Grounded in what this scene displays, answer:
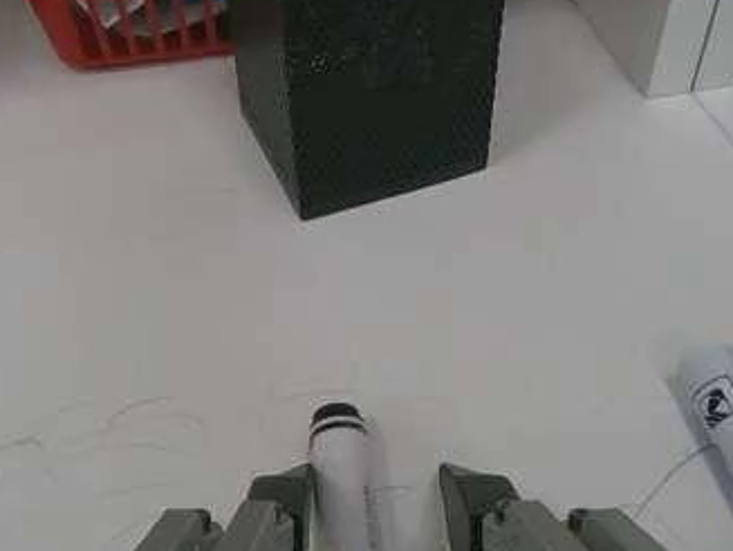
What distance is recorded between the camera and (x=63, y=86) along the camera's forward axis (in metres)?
0.36

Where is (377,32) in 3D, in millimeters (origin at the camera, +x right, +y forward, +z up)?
(3, 258, 71)

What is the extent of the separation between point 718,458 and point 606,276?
68 mm

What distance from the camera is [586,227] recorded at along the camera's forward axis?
29.3cm

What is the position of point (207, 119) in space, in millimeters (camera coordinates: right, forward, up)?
(-61, 339, 60)

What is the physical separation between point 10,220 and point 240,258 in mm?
86

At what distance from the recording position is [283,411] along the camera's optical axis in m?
0.24

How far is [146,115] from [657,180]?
0.19 meters

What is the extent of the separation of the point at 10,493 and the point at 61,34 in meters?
0.20

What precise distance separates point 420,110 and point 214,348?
10.0cm

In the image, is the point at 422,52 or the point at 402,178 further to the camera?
the point at 402,178

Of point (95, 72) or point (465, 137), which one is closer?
point (465, 137)

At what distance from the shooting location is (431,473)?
9.01 inches

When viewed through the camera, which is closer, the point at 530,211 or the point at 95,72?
the point at 530,211

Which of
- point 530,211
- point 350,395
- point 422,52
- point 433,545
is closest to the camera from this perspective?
point 433,545

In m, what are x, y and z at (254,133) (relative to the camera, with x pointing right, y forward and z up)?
(-0.041, 0.325, 0.052)

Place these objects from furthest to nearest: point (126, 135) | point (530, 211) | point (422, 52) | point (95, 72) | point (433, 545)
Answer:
point (95, 72), point (126, 135), point (530, 211), point (422, 52), point (433, 545)

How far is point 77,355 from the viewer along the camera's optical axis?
25.8 centimetres

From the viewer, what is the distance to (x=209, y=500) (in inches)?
8.80

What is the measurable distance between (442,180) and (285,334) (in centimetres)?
8.5

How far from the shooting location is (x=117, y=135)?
0.33 metres

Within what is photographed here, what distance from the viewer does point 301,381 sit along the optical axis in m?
0.25

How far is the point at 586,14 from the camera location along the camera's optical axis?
1.251 ft
